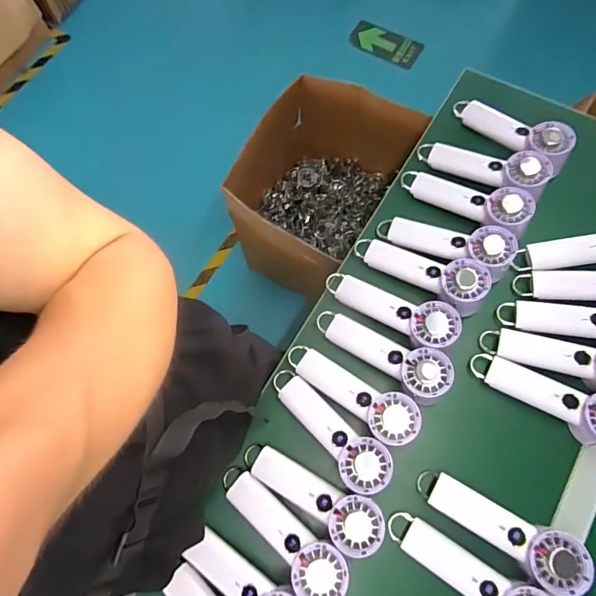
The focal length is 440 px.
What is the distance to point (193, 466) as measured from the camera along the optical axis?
0.437m

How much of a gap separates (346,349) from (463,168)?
35.0cm

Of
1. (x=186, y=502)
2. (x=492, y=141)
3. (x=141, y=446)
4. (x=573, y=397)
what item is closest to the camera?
(x=141, y=446)

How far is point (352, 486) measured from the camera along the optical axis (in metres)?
0.524

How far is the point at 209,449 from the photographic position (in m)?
0.455

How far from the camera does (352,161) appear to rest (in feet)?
4.778

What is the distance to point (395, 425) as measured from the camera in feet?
1.773

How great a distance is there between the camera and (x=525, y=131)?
689 mm

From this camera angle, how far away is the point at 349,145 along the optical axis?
142.4cm

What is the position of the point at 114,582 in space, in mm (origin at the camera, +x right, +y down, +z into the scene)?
(-164, 254, 391)

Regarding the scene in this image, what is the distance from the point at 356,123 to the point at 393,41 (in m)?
0.827

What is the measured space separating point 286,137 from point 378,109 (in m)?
0.318

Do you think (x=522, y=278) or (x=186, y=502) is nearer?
(x=186, y=502)

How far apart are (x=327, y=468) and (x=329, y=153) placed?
1.148 meters

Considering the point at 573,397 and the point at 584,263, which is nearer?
the point at 573,397

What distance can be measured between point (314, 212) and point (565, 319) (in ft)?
3.056

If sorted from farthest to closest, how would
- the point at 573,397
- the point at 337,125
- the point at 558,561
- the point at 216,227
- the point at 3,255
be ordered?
the point at 216,227
the point at 337,125
the point at 573,397
the point at 558,561
the point at 3,255

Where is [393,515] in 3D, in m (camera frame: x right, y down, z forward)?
(0.121, 0.275, 0.553)

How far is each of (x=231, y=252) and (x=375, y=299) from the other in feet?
3.331

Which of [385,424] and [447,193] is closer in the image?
[385,424]

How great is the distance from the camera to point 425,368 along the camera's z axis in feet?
1.822

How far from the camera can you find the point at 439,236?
0.651 m

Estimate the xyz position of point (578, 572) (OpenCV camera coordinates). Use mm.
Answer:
(305, 299, 476)
